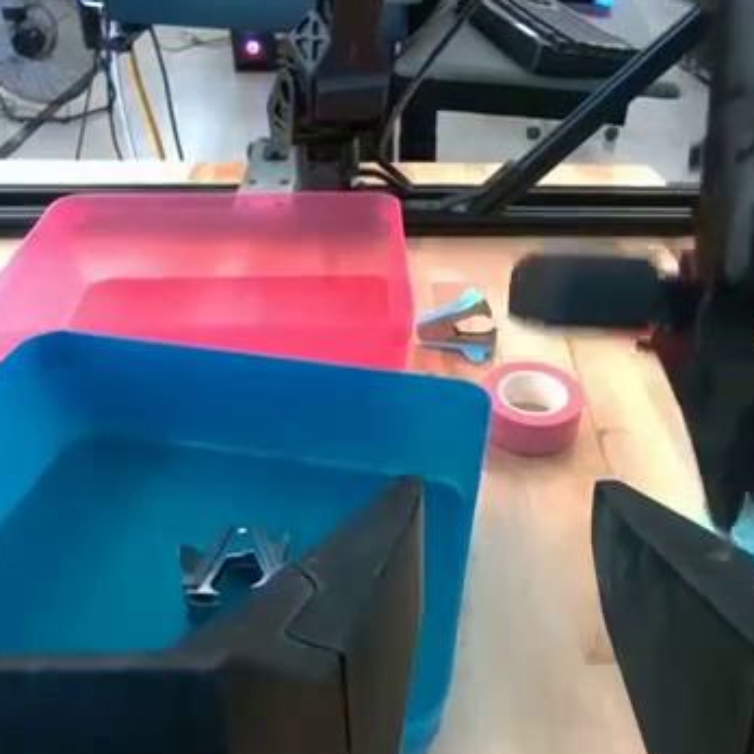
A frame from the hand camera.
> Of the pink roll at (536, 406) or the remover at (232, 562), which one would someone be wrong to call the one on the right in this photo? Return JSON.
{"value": "the remover"}
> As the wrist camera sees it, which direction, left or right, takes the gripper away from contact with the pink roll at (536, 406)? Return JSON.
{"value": "left"}
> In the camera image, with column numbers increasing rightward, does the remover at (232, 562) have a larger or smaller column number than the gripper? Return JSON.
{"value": "smaller"}
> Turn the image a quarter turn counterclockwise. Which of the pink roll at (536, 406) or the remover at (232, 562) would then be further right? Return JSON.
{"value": "the remover"}
